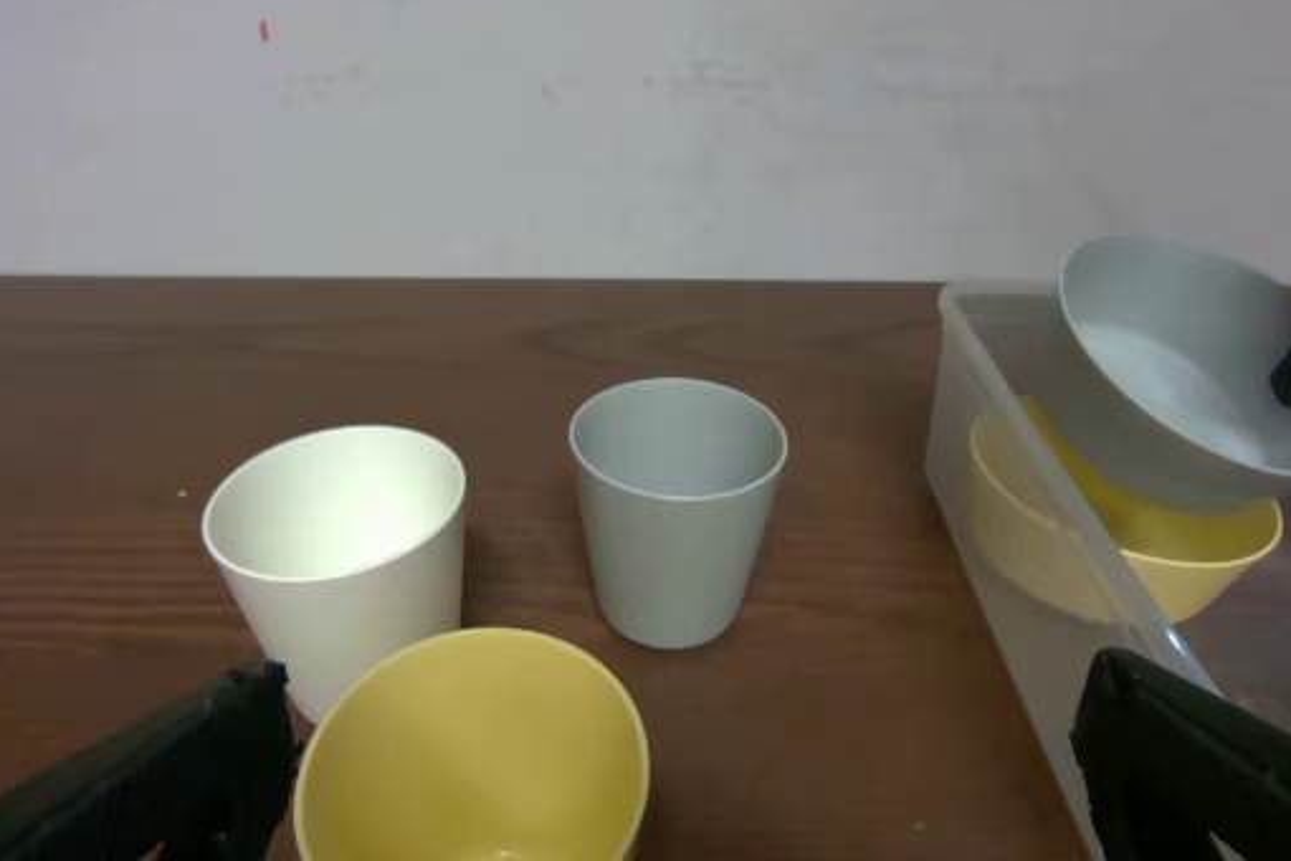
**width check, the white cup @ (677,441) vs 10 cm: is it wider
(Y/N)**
N

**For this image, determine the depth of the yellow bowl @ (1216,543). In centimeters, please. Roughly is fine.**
Around 32 cm.

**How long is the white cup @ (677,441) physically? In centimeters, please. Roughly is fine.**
I'd say 10 cm.

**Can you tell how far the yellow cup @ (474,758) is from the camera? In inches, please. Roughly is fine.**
That's 9 in.

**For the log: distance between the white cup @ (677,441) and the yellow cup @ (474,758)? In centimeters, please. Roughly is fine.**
I'd say 14 cm.

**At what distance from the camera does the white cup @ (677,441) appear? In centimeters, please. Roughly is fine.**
33 cm or so.

